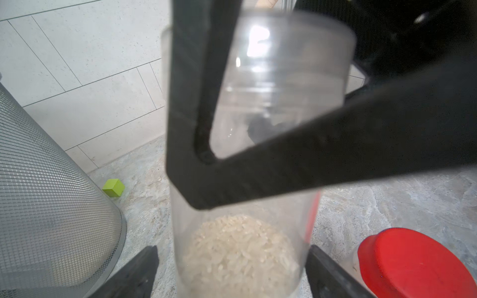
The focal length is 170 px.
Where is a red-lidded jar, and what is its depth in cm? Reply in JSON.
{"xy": [413, 263], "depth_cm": 14.5}
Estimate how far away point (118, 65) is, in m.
0.433
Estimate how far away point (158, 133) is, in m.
0.545
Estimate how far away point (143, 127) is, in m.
0.544
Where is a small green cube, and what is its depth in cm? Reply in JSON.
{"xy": [113, 187], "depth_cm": 39.4}
